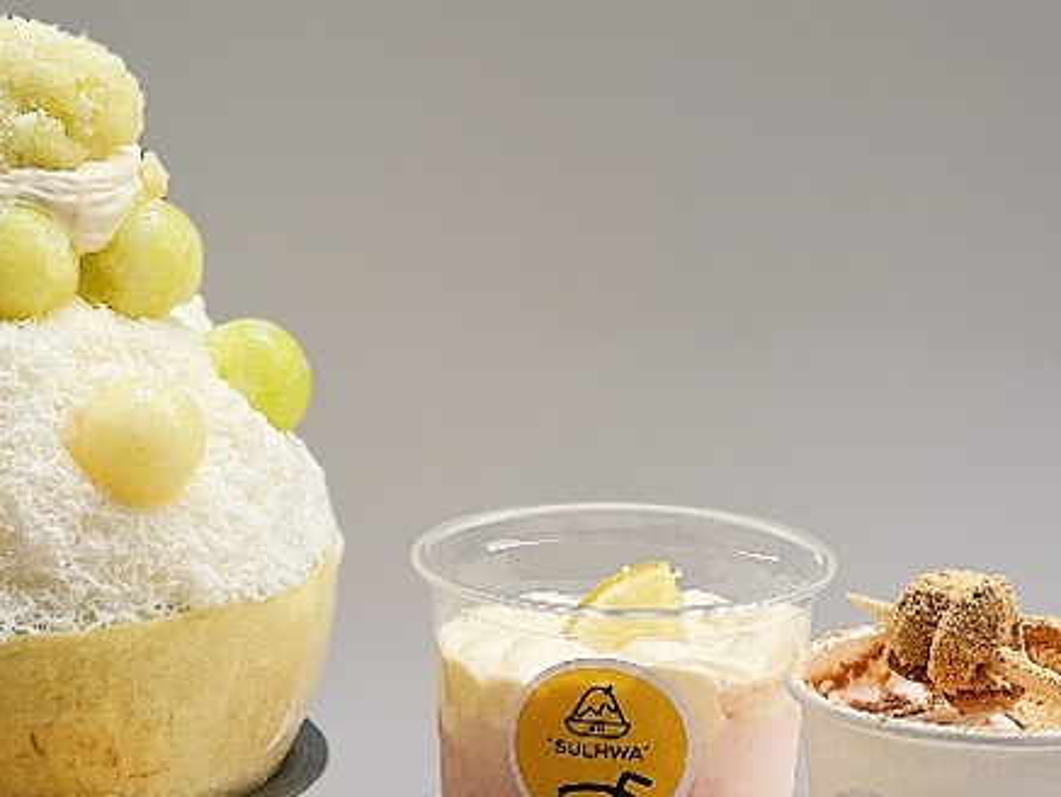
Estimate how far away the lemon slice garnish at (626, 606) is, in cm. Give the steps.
Edge pixels: (567, 628), (686, 629)
Actual size ≈ 2.6 cm
Size in the image = √((686 - 567)² + (629 - 628)²) = 119 px
Focal length ≈ 4910 px
Distance = focal length × actual size / size in the image = 4910 × 2.6 / 119 = 107.3 cm
